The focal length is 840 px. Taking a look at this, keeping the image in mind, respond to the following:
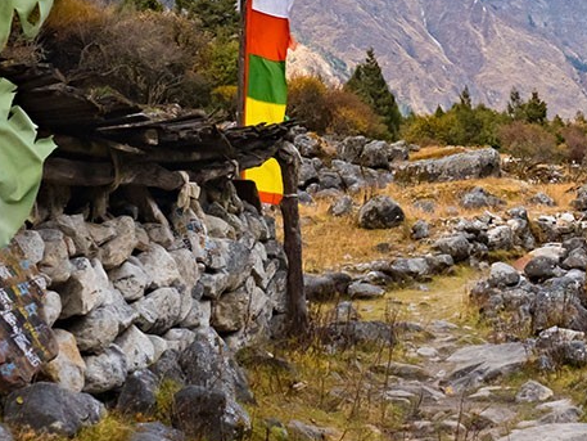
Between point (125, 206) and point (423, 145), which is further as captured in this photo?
point (423, 145)

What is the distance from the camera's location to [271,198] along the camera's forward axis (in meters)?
12.2

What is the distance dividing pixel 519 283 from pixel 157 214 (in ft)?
27.7

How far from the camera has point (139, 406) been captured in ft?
20.5

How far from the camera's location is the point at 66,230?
23.4 ft

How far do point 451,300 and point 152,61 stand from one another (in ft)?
69.4

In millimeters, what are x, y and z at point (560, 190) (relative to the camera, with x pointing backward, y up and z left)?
(-28573, 1027, -9380)

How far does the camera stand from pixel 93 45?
105 ft

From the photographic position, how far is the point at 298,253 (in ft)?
38.6

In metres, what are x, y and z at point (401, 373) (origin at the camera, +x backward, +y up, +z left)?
(-10.00, -1.81, -1.30)

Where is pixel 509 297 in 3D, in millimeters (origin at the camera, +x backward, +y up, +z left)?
(-13430, -1255, -3525)

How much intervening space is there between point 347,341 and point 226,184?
8.54 ft

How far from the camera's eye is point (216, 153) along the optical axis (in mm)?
9668

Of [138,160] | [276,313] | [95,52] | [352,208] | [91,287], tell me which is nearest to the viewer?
[91,287]

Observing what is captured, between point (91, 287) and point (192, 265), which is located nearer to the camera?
point (91, 287)

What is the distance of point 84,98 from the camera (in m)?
5.70

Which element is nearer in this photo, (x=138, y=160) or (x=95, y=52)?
(x=138, y=160)

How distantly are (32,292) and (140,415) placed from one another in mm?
1166

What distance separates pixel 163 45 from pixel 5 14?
31.0 meters

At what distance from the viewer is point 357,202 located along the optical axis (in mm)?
24658

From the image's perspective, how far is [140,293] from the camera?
25.6 ft

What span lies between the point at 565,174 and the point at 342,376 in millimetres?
26929

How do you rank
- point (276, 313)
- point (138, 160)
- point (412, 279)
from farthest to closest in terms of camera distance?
point (412, 279) → point (276, 313) → point (138, 160)
